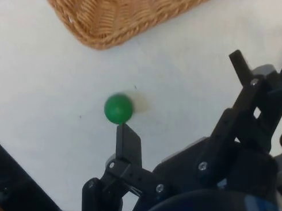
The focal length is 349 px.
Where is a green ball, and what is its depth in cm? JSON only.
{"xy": [118, 107], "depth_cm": 49.7}
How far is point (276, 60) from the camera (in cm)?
44.8
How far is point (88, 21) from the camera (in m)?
0.40
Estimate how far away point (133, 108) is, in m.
0.54
